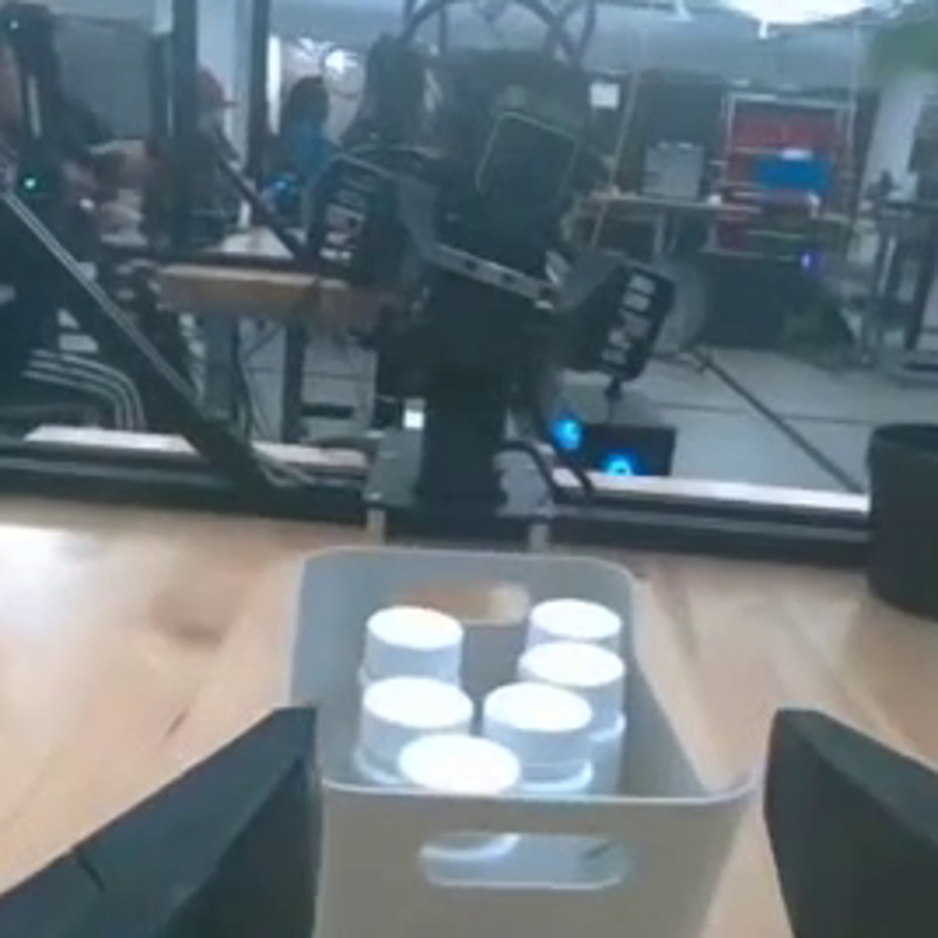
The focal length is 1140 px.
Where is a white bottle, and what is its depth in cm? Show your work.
Position in the image: (537, 719)
Endpoints: (495, 740), (589, 740)
Span in the image = 589 - 495 = 94 px
True span ≈ 3.0 cm
Depth = focal length · true span / span in the image = 1140 · 3.0 / 94 = 36.4 cm
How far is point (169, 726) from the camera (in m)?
0.490
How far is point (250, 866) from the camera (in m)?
0.081
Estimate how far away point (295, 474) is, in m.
0.765
